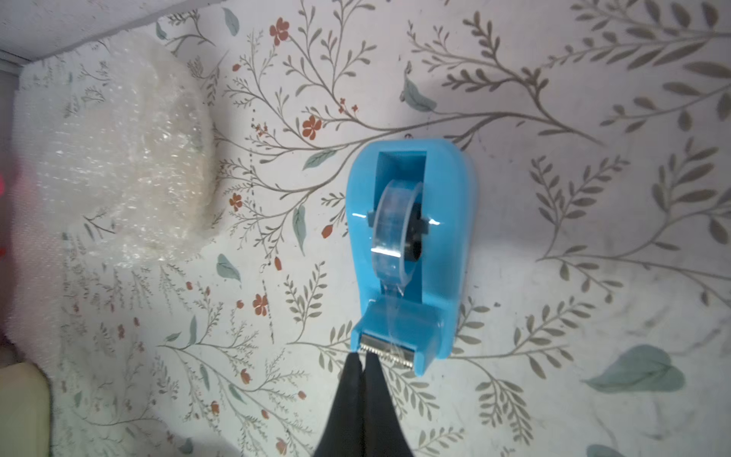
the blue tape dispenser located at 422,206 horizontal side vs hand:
right
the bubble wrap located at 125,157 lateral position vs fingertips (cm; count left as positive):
+18
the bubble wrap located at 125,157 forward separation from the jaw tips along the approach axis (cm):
13
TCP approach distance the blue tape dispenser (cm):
3
